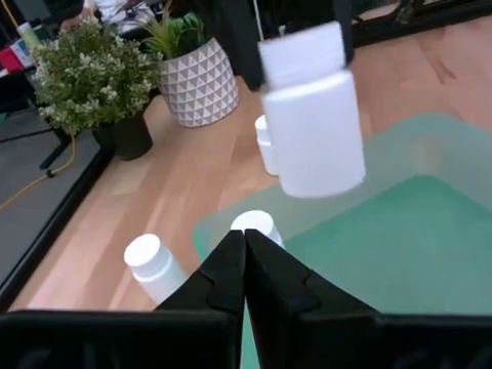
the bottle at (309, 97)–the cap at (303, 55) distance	0.016 m.
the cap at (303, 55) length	0.032 m.
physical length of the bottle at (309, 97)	0.069 m.
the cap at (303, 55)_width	0.019 m.
